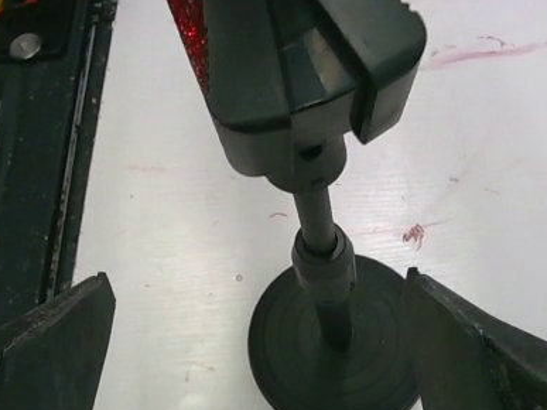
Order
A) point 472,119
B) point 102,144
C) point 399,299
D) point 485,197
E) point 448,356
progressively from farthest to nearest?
1. point 102,144
2. point 472,119
3. point 485,197
4. point 399,299
5. point 448,356

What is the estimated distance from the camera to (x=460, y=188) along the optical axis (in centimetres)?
37.1

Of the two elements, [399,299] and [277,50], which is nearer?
[277,50]

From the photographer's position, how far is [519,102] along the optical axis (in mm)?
397

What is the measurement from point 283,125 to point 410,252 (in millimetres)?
286

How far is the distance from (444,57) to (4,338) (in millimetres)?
396

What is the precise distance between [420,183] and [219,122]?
313 millimetres

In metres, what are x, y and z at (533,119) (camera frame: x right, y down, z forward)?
(0.183, -0.060, 0.388)

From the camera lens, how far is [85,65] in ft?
1.590

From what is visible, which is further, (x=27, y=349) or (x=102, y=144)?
(x=102, y=144)

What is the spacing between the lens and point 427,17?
1.467ft

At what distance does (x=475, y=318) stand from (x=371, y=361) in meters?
0.218

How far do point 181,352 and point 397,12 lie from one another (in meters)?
0.297

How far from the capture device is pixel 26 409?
3.90 inches

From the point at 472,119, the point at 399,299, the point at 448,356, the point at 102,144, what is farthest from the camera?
the point at 102,144

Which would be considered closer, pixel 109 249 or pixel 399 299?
pixel 399 299

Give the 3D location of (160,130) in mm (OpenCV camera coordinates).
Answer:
(-87, -57, 432)

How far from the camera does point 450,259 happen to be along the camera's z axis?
0.349 meters

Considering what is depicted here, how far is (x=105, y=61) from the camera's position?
0.482m

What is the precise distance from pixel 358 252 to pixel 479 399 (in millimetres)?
268

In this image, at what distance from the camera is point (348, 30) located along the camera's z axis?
3.41 inches

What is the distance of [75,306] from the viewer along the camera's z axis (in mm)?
123

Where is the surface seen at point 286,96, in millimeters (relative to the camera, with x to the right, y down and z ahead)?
(2, -17, 86)
